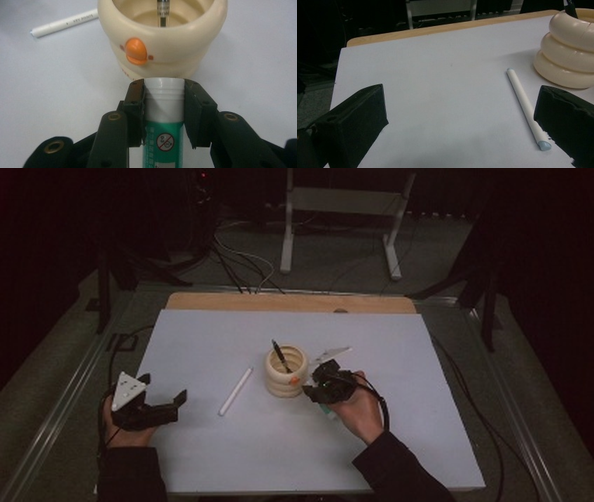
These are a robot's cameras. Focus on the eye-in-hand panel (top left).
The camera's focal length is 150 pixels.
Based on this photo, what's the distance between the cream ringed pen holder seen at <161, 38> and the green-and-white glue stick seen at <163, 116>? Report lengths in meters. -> approximately 0.049 m
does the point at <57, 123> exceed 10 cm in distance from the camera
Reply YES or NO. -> YES
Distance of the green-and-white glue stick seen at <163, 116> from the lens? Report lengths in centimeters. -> approximately 8.7 cm
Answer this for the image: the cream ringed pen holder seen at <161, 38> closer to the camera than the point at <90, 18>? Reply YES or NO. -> YES
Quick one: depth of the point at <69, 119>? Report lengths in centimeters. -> approximately 17.8 cm
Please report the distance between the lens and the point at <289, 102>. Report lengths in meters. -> approximately 0.178 m
